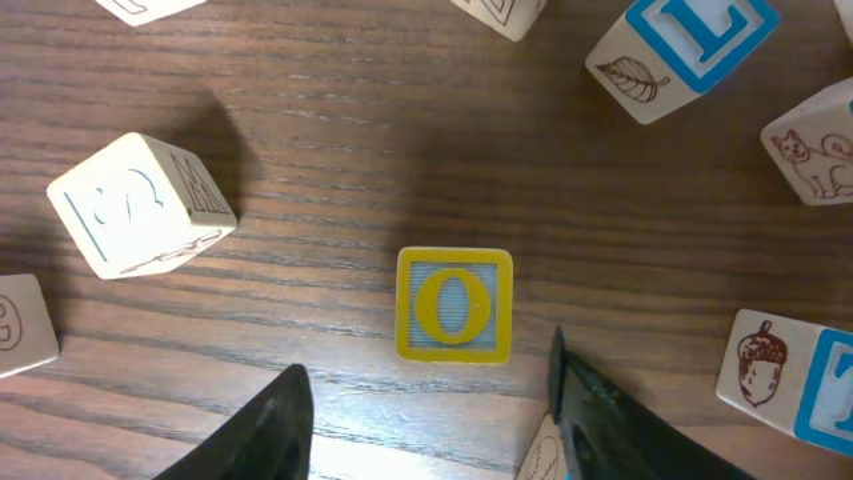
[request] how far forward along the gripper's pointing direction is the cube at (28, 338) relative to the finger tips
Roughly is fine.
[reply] In the gripper's forward direction, the gap from the tips to the cube at (28, 338) measures 4cm.
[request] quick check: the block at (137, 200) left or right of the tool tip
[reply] Relative to my fingers, the block at (137, 200) is on my left.
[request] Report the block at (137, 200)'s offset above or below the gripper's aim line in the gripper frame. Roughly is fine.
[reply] The gripper's vertical error to the block at (137, 200), expressed in its own frame, is 3cm up.
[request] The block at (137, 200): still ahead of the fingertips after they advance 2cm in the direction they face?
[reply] yes
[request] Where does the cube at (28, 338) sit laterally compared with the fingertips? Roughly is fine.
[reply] Centering the tool tip on the cube at (28, 338) calls for a sideways translation of 12cm left.
